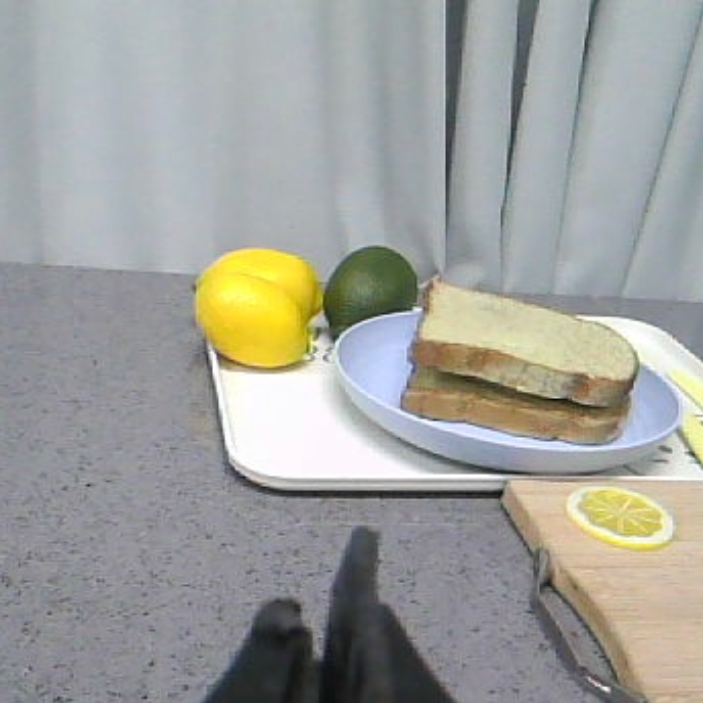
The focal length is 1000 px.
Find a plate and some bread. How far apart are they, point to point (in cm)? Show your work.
Plate: pixel (372, 366), depth ≈ 67.5 cm
Bread: pixel (442, 397), depth ≈ 61.8 cm
Offset across the image ≈ 4.7 cm
Depth offset = 67.5 − 61.8 = 5.7 cm
Straight-line distance = √(offset across the image² + depth offset²) = √(4.7² + 5.7²) = 7.4 cm
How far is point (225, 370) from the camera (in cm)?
67.9
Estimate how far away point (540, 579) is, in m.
0.487
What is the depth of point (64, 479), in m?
0.535
